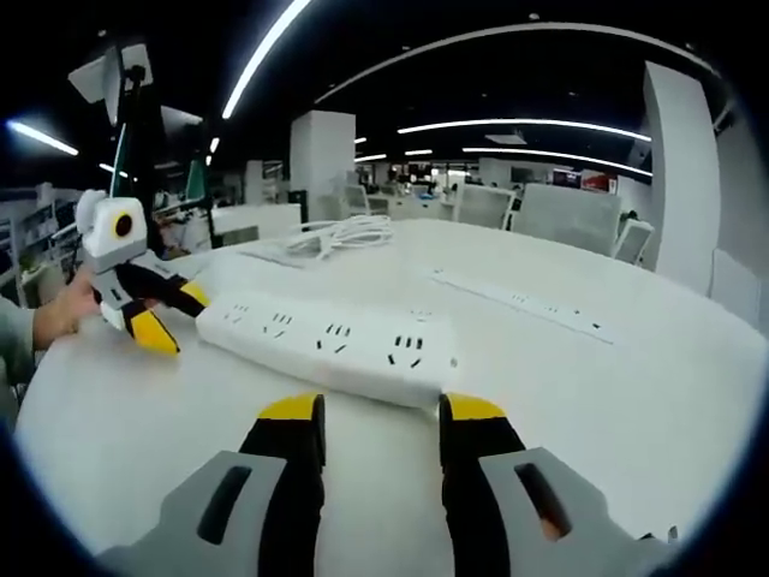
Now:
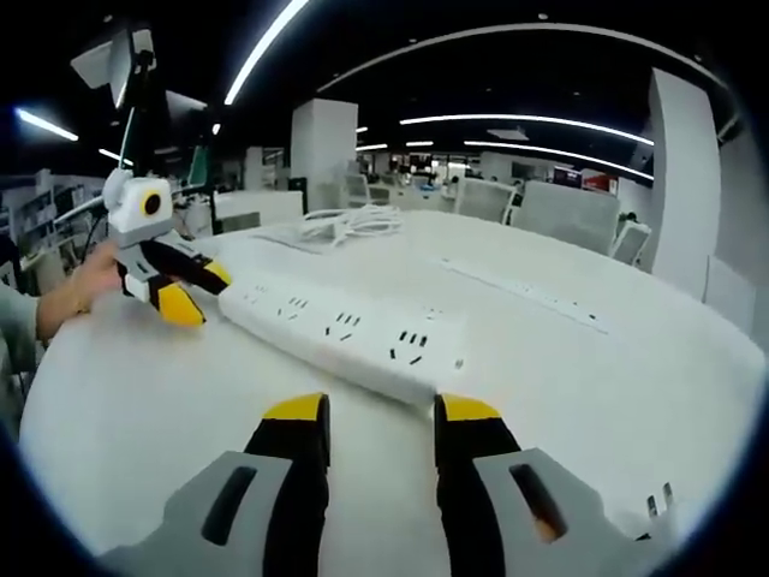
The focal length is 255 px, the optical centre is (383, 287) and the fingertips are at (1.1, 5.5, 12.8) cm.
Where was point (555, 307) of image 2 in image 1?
[554, 317]
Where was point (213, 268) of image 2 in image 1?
[189, 290]
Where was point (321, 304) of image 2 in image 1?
[308, 319]
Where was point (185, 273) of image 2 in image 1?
[163, 295]
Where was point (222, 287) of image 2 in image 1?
[200, 309]
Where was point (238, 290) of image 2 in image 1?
[218, 310]
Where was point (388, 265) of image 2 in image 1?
[375, 277]
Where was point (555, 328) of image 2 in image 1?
[553, 340]
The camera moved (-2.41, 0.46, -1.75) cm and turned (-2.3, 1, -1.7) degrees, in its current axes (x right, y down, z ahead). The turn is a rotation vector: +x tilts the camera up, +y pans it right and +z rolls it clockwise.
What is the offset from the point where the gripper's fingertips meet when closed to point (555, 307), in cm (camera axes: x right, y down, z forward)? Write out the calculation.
Match in image 1: (554, 317)
Lens distortion: too large to triangulate
Estimated depth: about 25.4 cm
Right of the camera: about 20.6 cm
Down from the camera: about 2.3 cm
From the fingertips = (right, down, depth) - fingertips = (20.6, 2.3, 25.4) - (1.1, 5.5, 12.8) = (19.5, -3.2, 12.6) cm
Between the fingers? no
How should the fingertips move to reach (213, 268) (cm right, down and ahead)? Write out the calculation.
Match in image 1: (189, 290)
Lens distortion: too large to triangulate
Estimated depth: about 21.9 cm
Right of the camera: about -17.5 cm
Down from the camera: about -2.0 cm
From the fingertips = (right, down, depth) - fingertips = (-17.5, -2.0, 21.9) - (1.1, 5.5, 12.8) = (-18.6, -7.5, 9.1) cm
Between the fingers? no
